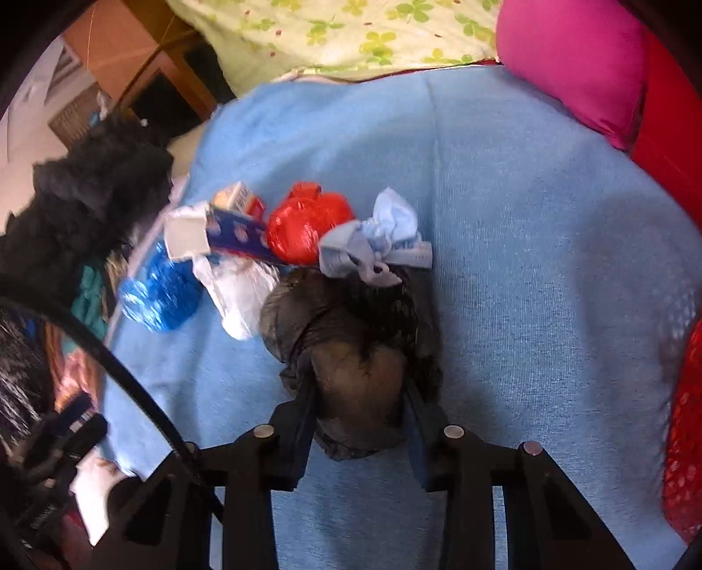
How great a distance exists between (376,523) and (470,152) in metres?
0.277

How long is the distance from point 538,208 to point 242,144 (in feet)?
1.719

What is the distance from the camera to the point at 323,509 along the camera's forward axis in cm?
11.8

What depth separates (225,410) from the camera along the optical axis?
173mm

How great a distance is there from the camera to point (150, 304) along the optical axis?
214mm

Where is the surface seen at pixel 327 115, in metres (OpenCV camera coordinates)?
(-0.045, -0.316, 0.355)

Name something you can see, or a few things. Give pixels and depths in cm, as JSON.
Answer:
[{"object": "crumpled white plastic bag", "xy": [237, 285], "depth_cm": 17.5}, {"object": "crumpled black plastic bag", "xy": [351, 351], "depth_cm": 10.3}, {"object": "crumpled red plastic bag", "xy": [303, 228], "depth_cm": 15.3}, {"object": "knotted pale-blue cloth scrap", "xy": [377, 239], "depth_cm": 13.2}, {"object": "torn blue-and-white carton", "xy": [211, 228], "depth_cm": 14.4}]

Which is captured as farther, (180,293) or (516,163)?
(180,293)

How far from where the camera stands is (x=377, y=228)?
0.136m

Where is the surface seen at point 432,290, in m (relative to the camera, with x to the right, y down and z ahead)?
(0.044, -0.010, 0.149)

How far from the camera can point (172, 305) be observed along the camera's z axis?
0.224 meters

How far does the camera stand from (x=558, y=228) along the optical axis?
0.443ft

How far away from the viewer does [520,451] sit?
0.062 meters

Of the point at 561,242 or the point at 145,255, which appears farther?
the point at 145,255

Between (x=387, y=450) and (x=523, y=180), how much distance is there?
0.207 m

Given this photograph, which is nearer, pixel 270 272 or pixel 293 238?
pixel 293 238

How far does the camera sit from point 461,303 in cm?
14.0

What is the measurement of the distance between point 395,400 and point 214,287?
5.93 inches
